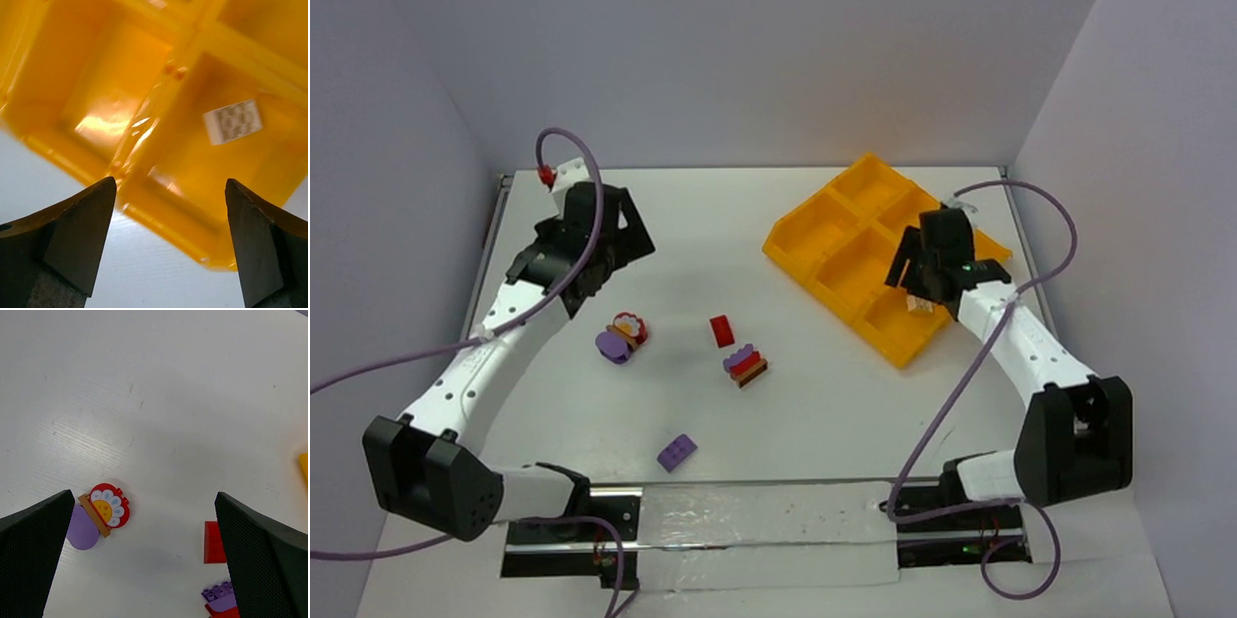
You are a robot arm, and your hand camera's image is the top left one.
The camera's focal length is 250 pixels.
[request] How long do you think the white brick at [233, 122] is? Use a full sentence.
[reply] The longest visible dimension of the white brick at [233, 122] is 2.0 inches.
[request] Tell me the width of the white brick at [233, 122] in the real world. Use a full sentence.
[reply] The width across the white brick at [233, 122] works out to 1.2 inches.
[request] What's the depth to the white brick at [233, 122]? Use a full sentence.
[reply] In camera coordinates, the white brick at [233, 122] has a depth of 9.1 inches.
